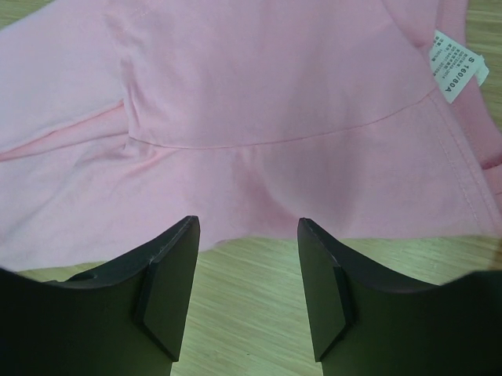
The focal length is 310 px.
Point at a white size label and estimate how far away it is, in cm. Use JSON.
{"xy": [456, 64], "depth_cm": 18.4}
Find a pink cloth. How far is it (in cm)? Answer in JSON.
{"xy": [249, 117], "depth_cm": 22.8}
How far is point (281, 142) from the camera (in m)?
0.22
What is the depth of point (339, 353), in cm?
8.0
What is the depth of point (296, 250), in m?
0.23
